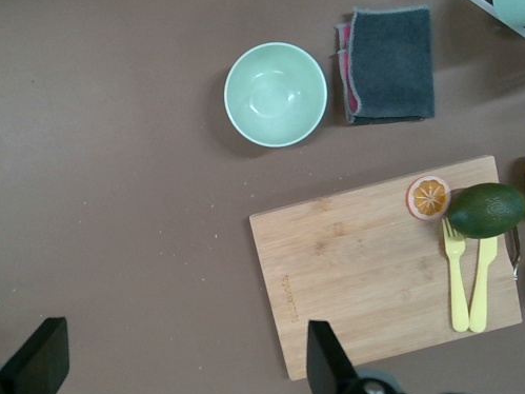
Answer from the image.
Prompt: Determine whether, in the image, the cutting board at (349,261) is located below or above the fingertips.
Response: Above.

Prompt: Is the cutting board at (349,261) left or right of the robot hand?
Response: Right.

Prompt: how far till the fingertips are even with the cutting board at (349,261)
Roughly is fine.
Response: About 363 millimeters.

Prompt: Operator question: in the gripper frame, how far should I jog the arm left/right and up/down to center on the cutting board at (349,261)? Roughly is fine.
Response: Right: 188 millimeters, down: 88 millimeters.

